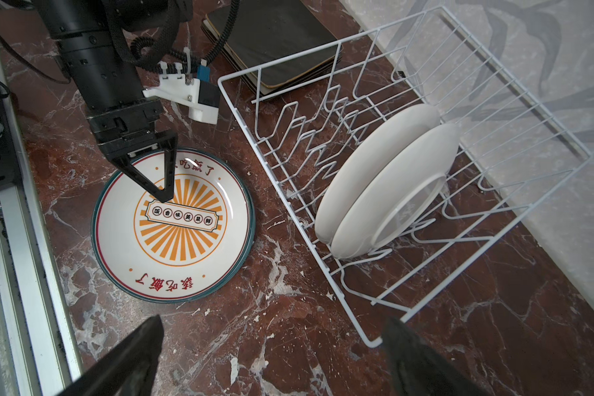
how far is the round plate located at [171, 249] away from the gripper tips
Answer in meters.
0.254
How far off are the gripper fingertips from the smaller white plate located at [395, 198] in meters?
0.185
How far must you still advance to be level with the dish rack located at [305, 125] in meters?
0.374
Identify whether the dish rack located at [305, 125] is left or right of the gripper in the image.
right
What vertical jog, in the tool frame, puts the fingertips in line with the dish rack located at [305, 125] in meters? Positive means down.
-0.015
